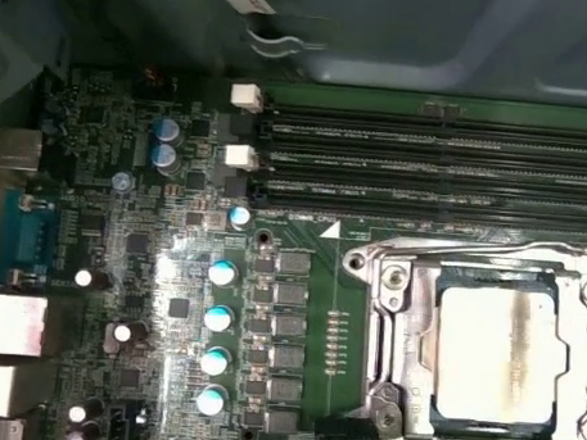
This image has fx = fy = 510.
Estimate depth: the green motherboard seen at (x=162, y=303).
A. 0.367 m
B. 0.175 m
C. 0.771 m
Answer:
B
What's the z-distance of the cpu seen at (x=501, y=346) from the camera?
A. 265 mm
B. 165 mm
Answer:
B
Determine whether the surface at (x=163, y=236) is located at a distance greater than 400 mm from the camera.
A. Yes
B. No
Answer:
B
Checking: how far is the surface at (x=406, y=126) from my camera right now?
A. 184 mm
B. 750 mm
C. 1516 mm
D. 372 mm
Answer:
A
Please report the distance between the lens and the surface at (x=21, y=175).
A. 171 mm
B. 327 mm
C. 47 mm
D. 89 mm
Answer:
A
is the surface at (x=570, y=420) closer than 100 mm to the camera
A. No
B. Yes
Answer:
A
